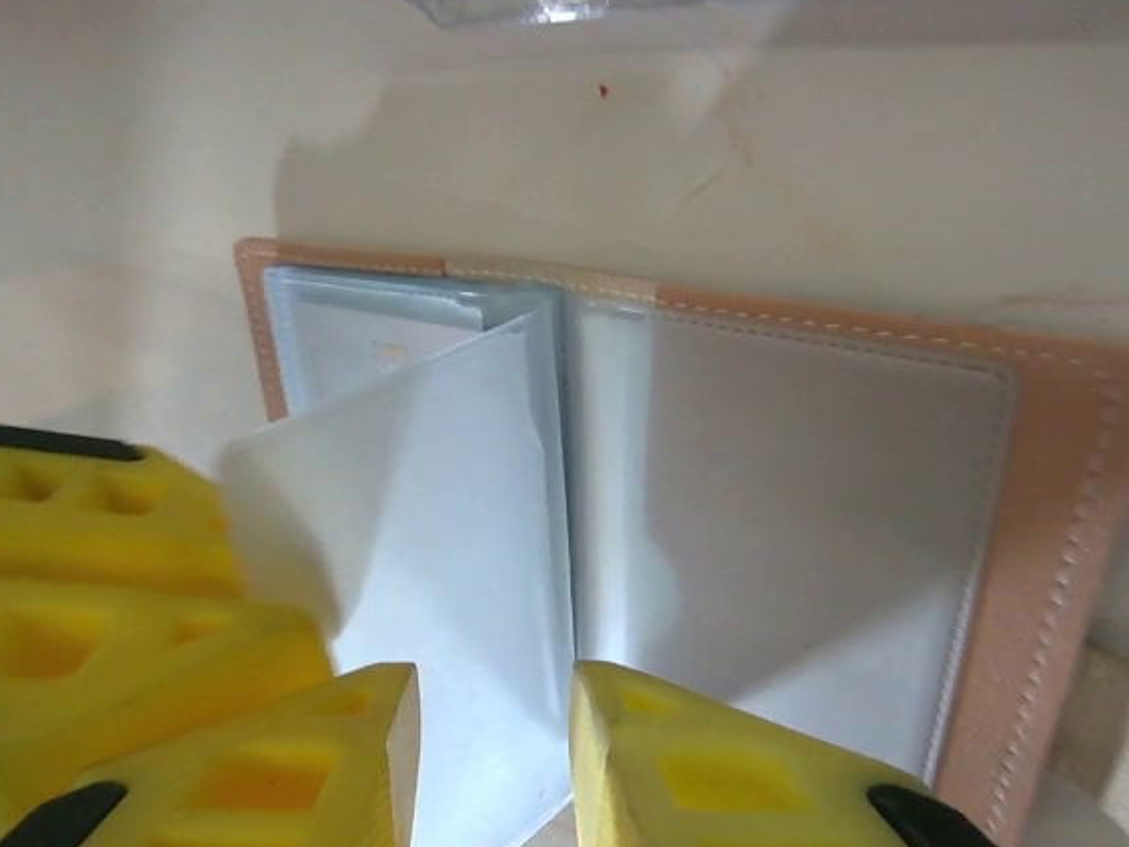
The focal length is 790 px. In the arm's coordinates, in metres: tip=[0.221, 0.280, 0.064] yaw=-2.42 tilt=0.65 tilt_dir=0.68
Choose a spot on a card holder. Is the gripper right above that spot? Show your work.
Card holder: pixel (841, 521)
Where the gripper would land: (670, 529)
Gap right in the picture ≈ 0.026 m
Gap up in the picture ≈ 0.011 m
Picture right, in the arm's axes = (cos(yaw), sin(yaw)) = (cos(-2.42), sin(-2.42)) = (-0.751, -0.661)
Picture up, in the arm's axes = (-sin(yaw), cos(yaw)) = (0.661, -0.751)
Move = gap right × picture right + gap up × picture up = 0.026 × (-0.751, -0.661) + 0.011 × (0.661, -0.751) = (-0.012, -0.025) m
New position = tip + move = (0.221, 0.280) + (-0.012, -0.025) = (0.209, 0.255) m
Distance to move = √((-0.012)² + (-0.025)²) = 0.028 m
Lined up (within 0.02 m)? 0.028 ≥ 0.02, so no
